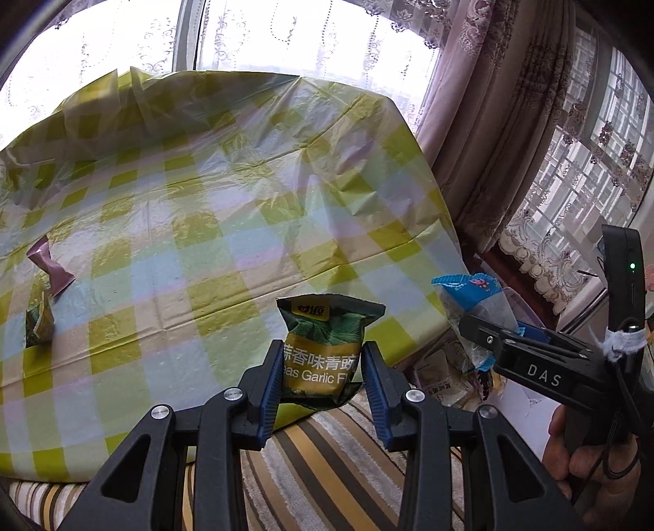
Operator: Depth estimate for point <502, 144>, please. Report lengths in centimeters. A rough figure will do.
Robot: Point <502, 144> sits about 105 cm away.
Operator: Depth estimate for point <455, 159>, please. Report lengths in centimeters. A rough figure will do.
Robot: Point <455, 159> sits about 90 cm away.
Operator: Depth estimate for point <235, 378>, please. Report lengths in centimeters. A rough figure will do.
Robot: Point <235, 378> sits about 17 cm away.
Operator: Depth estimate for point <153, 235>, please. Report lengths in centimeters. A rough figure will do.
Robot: Point <153, 235> sits about 24 cm away.
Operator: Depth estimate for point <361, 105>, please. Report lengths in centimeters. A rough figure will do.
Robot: Point <361, 105> sits about 35 cm away.
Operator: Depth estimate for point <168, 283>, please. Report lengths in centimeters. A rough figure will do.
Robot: Point <168, 283> sits about 21 cm away.
